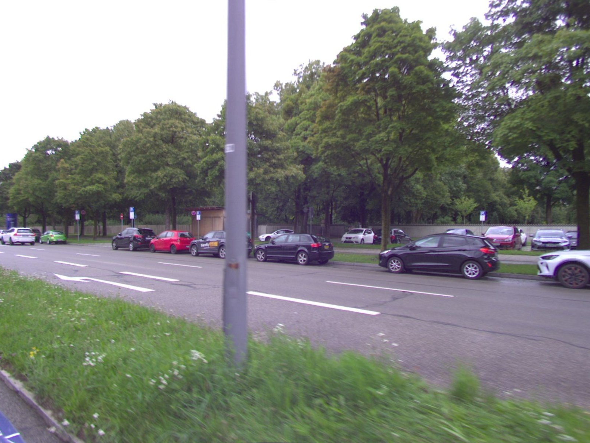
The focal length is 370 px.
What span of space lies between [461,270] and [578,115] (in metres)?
5.32

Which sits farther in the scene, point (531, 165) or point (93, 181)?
point (531, 165)

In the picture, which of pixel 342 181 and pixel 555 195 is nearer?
pixel 342 181

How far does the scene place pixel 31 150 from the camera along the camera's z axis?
141 feet

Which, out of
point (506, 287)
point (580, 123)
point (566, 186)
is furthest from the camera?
point (566, 186)

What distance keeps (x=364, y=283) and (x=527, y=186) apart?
44040 mm

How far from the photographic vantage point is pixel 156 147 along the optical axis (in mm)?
29962

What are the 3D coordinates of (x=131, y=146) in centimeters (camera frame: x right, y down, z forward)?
(-1219, -540, 2664)

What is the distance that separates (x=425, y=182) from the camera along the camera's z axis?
43767mm

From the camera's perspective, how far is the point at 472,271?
1219 cm

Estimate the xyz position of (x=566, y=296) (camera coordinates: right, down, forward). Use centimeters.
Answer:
(634, 171, 901)

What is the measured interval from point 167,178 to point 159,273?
14446mm

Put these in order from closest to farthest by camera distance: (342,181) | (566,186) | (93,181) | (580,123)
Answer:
1. (580,123)
2. (342,181)
3. (93,181)
4. (566,186)

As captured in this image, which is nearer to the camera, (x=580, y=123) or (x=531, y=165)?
(x=580, y=123)

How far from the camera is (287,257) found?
16681mm

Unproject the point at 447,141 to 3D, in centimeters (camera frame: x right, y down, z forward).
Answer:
(588, -301, 1455)

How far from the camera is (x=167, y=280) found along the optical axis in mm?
10659

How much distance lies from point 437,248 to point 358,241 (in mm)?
15627

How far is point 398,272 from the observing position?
1355cm

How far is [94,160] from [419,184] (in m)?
36.1

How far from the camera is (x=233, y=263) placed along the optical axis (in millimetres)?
17763

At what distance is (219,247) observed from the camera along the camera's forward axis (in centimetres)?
1985

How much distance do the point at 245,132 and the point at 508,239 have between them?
76.8 feet
